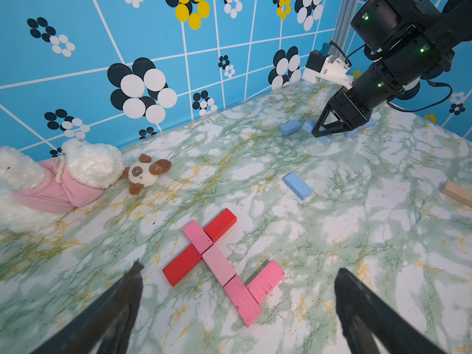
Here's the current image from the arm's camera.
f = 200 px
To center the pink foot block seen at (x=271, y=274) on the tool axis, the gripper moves 60 mm to the right and 205 mm down.
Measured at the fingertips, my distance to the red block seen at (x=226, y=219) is 300 mm.
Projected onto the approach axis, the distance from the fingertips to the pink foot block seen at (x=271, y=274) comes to 151 mm.
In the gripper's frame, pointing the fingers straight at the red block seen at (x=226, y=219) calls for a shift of 16 mm to the left and 175 mm down.
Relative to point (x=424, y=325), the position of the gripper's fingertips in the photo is higher.
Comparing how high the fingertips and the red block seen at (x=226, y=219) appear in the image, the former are lower.
